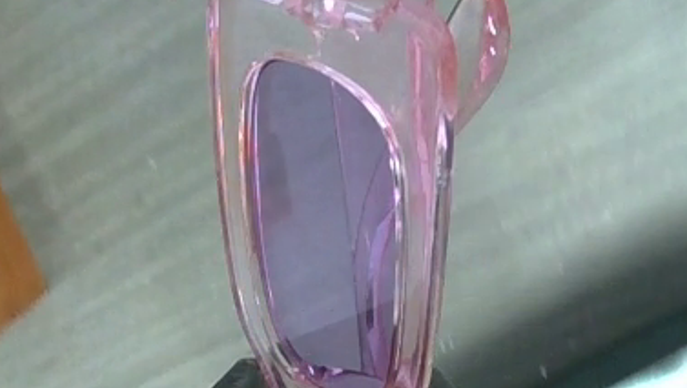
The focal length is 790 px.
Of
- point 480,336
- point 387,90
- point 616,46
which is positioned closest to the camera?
point 387,90

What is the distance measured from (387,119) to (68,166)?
18.4 cm

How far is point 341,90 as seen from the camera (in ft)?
0.351

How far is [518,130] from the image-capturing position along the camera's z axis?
0.781 ft

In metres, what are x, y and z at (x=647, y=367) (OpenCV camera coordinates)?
(0.084, 0.048, 0.212)

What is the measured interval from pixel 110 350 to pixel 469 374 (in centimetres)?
12.8

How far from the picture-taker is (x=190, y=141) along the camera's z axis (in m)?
0.255

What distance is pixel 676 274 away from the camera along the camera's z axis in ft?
0.794

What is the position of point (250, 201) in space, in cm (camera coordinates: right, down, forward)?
(-1.3, 0.1, 11.2)

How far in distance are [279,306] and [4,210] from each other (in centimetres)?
18.5

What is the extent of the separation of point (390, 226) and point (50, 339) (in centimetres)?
21.3

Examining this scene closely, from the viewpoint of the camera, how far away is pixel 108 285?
0.273 m

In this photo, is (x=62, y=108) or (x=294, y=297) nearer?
(x=294, y=297)

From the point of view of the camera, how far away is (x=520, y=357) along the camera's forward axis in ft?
0.844

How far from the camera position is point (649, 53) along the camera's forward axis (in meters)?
0.227

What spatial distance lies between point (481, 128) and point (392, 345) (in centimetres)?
13.6

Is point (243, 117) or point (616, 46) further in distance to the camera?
point (616, 46)

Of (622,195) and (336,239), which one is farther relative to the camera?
(622,195)

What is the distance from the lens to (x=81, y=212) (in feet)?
0.876

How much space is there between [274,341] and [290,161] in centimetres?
2.7

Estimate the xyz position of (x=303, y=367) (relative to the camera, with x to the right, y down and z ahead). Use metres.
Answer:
(-0.006, 0.026, 0.116)

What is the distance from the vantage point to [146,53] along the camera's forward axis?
24.9 centimetres

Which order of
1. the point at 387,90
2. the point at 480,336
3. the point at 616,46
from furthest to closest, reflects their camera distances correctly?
the point at 480,336 > the point at 616,46 > the point at 387,90
